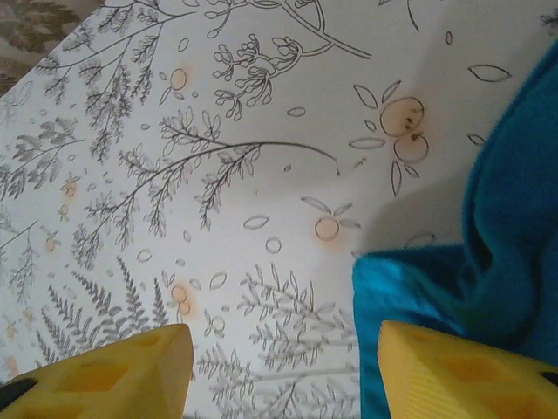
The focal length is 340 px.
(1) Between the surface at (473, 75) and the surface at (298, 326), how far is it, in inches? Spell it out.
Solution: four inches
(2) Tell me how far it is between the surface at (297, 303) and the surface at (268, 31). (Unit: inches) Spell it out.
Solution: four inches
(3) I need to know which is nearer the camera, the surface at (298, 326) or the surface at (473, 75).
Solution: the surface at (473, 75)
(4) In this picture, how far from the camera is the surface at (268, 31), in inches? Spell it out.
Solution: five inches
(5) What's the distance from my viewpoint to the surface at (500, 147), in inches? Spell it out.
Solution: three inches
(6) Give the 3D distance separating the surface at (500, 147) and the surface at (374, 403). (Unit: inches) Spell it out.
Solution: three inches
